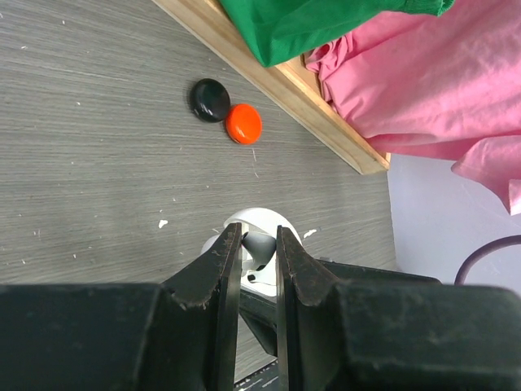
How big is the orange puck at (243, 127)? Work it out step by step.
Actual span ≈ 4.8 cm
Endpoints: (243, 103), (243, 143)
Span in pixels = 143 − 103 = 40 px
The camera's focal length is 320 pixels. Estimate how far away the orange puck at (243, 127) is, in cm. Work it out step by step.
Distance = focal length × actual span ÷ span in pixels = 320 × 4.8 ÷ 40 = 38.4 cm
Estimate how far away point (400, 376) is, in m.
0.029
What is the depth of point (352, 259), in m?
0.553
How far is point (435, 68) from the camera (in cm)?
43.0
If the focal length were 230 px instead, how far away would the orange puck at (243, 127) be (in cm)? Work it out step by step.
Distance = focal length × actual span ÷ span in pixels = 230 × 4.8 ÷ 40 = 27.6 cm
